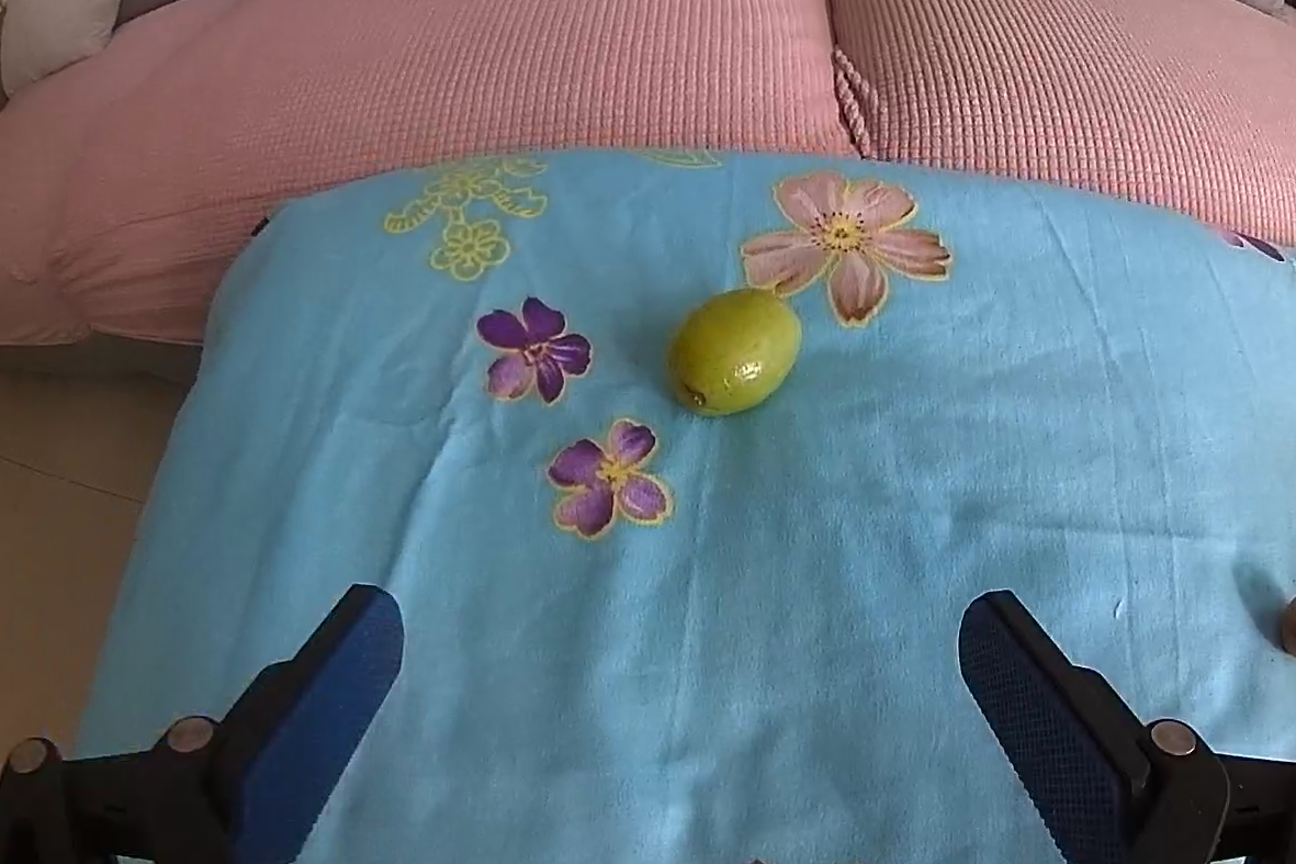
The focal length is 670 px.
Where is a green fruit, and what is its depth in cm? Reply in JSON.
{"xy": [733, 350], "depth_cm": 22.2}
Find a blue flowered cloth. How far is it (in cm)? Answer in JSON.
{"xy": [678, 776], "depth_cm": 17.3}
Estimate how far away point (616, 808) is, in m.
0.168
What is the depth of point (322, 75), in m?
0.415
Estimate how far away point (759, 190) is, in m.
0.292
